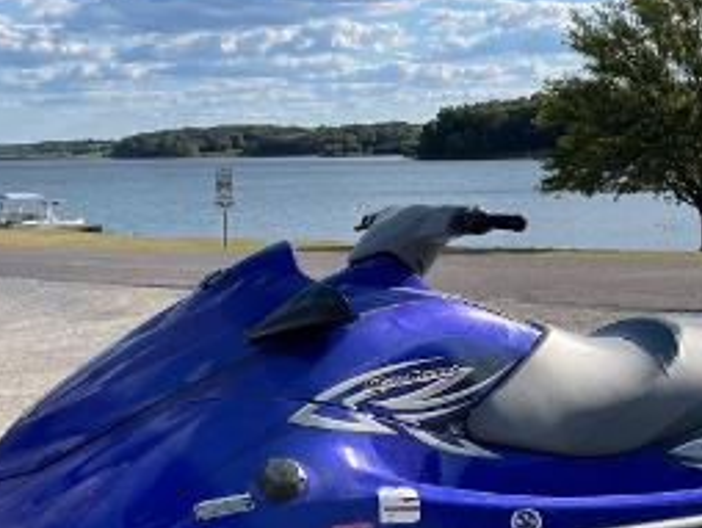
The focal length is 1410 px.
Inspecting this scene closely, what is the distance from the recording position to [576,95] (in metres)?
41.4

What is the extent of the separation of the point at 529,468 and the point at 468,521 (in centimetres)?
26

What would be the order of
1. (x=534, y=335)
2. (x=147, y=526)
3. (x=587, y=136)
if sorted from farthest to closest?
(x=587, y=136) > (x=534, y=335) > (x=147, y=526)

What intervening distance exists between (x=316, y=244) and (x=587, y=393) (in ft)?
112

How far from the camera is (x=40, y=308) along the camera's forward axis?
65.4 ft

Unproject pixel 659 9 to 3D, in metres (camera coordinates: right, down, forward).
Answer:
(8.90, -7.30, 41.08)

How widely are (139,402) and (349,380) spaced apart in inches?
20.1

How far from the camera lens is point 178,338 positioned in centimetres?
360

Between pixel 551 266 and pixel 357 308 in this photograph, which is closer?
pixel 357 308

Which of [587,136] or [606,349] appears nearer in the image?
[606,349]

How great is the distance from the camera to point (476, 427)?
3.51 meters

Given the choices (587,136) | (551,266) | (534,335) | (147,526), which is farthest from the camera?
(587,136)

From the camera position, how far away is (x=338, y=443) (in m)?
3.30

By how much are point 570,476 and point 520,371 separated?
303mm

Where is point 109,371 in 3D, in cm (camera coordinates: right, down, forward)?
(-61, 27, 360)

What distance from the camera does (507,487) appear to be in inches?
135

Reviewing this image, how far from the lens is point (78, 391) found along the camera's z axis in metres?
3.59

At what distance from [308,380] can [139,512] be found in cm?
52

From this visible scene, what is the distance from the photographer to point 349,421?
3.35m

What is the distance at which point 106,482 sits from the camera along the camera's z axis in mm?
3236

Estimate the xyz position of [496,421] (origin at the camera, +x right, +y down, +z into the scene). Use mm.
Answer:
(366, 397, 3522)

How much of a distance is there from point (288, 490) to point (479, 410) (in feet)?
2.01

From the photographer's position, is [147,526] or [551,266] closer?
[147,526]
